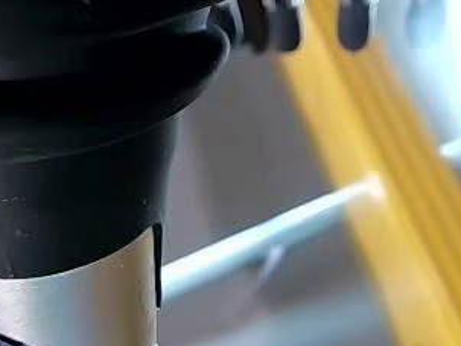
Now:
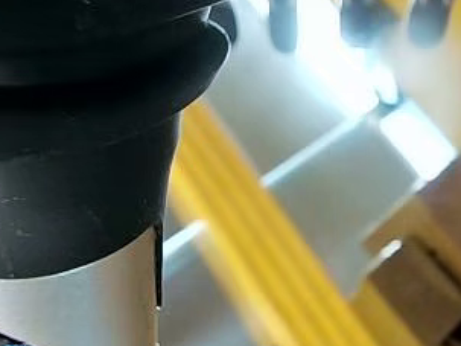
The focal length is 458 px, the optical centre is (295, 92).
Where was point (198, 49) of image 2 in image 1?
on the gripper
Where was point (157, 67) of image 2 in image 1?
on the gripper
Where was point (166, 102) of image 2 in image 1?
on the gripper
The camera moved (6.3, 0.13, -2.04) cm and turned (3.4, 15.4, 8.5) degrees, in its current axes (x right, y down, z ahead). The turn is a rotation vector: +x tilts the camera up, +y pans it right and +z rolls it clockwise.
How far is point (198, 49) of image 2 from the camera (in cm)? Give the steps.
In image 1: it moves with the camera, so can't triangulate
Depth by eye ≈ 7.0 cm
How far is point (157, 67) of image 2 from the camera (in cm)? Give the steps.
In image 1: it moves with the camera, so can't triangulate
Depth by eye ≈ 6.4 cm
